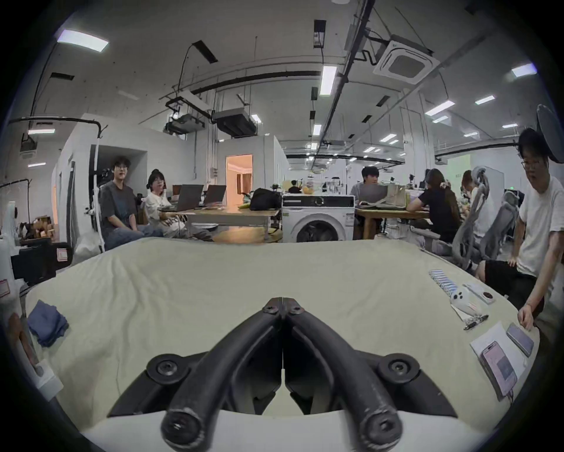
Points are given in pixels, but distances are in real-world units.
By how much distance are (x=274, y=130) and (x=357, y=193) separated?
6.48 meters

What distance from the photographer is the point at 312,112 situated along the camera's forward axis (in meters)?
6.02

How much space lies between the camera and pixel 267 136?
18.777ft

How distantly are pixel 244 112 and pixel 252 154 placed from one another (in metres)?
1.74

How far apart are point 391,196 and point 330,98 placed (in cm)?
648.9

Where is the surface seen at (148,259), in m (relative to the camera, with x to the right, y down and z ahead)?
(-0.668, 0.168, 0.649)

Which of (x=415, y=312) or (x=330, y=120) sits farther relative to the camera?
(x=330, y=120)

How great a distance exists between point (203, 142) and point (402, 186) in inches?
247.51

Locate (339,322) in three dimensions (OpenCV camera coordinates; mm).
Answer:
(136, 225, 338)

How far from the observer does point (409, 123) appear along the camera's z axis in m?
4.21

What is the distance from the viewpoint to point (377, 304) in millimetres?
378

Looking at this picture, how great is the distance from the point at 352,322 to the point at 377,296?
0.481ft

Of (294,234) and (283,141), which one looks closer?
(294,234)

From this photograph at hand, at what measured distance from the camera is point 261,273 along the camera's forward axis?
23.94 inches

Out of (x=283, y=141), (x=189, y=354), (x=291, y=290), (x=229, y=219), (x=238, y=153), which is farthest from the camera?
(x=283, y=141)

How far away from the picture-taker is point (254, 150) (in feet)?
19.06

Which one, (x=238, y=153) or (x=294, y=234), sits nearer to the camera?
(x=294, y=234)

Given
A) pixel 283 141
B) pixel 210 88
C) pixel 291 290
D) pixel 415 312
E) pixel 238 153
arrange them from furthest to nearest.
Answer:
1. pixel 283 141
2. pixel 238 153
3. pixel 210 88
4. pixel 291 290
5. pixel 415 312

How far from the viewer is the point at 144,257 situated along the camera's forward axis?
0.67m

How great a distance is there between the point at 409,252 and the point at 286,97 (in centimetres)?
706.9

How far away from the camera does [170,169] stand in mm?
4420

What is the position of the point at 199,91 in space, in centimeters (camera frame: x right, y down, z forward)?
(-212.0, -346.2, 303.1)

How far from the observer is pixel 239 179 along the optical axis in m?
6.39
